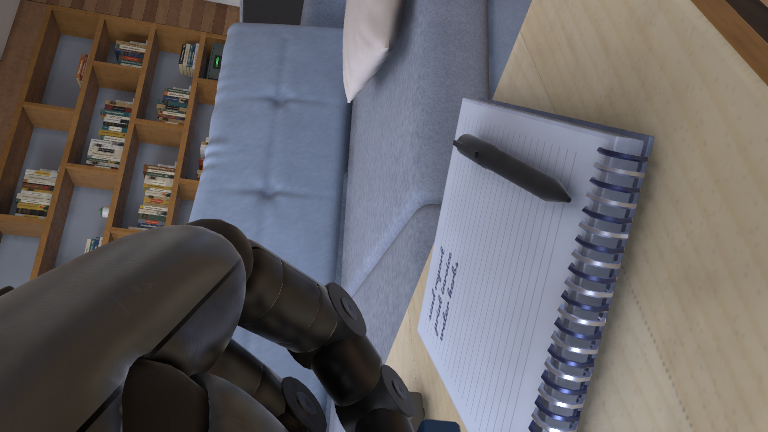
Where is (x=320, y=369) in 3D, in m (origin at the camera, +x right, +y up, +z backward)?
(-0.017, -0.040, -0.168)

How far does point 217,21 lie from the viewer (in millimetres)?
5389

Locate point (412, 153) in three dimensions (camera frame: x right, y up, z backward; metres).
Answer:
(0.053, 0.117, -1.200)

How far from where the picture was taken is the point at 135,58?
5.141 m

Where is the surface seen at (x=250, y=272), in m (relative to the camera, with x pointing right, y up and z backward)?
(-0.029, -0.012, -0.140)

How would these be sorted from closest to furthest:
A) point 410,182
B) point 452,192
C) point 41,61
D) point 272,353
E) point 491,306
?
point 491,306 → point 452,192 → point 410,182 → point 272,353 → point 41,61

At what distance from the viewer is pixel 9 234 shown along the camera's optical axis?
469.4cm

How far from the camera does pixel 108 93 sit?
5.276m

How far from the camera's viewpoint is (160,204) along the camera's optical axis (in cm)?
475.2

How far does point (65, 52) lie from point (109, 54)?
1.113 feet

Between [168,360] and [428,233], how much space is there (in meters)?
1.020

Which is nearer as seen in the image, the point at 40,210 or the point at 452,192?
the point at 452,192

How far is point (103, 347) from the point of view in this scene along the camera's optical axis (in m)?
0.079

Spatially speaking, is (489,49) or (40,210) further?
(40,210)

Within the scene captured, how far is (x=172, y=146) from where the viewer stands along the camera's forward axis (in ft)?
17.142

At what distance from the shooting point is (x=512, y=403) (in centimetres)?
27.5

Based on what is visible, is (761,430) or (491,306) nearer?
(761,430)

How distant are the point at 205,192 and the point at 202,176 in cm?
6.7

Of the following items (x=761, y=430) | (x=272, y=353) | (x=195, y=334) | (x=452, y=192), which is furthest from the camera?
(x=272, y=353)

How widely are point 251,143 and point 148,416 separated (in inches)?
77.77

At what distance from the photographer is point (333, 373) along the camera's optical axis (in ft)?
0.544

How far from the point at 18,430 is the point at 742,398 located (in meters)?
0.170

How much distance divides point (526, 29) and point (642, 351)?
0.201 m
